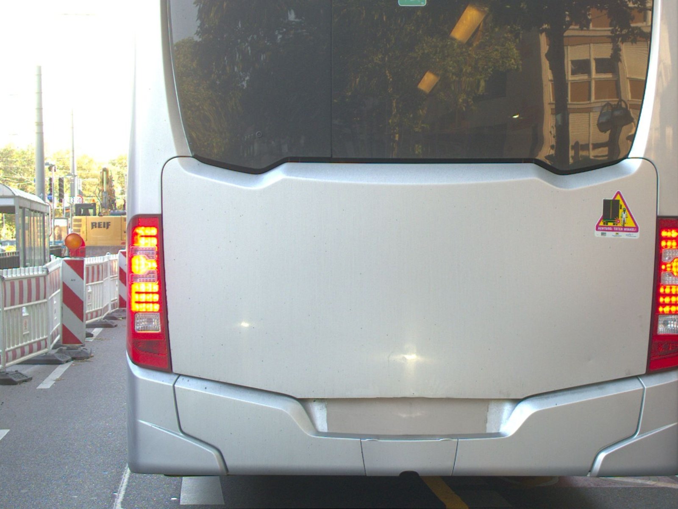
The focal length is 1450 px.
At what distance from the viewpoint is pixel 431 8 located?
6276 millimetres

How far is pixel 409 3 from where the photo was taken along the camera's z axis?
20.6 ft

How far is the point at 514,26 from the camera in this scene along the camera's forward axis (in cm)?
623

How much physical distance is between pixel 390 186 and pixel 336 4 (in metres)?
0.82

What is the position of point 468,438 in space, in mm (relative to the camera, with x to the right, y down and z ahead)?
(561, 792, 6313)

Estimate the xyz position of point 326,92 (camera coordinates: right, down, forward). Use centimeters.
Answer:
(-5, -70, 627)

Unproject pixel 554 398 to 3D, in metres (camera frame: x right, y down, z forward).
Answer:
(0.93, 0.62, 6.28)

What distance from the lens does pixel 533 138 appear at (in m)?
6.26

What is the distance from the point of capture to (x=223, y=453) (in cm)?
630

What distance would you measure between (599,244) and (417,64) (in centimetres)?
111

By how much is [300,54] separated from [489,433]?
182 centimetres

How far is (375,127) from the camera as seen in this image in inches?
246

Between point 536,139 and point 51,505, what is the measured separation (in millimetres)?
3522

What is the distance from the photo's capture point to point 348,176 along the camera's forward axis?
628 cm

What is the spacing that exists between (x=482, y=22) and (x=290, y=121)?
933mm

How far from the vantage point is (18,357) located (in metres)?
14.5

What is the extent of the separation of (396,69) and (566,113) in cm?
77

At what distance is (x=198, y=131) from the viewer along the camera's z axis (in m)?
6.28
